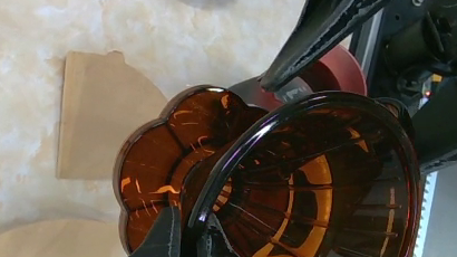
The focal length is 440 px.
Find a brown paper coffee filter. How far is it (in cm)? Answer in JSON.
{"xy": [109, 100], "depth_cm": 37.6}
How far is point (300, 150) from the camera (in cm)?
18.0
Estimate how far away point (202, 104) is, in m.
0.194
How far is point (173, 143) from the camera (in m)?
0.191
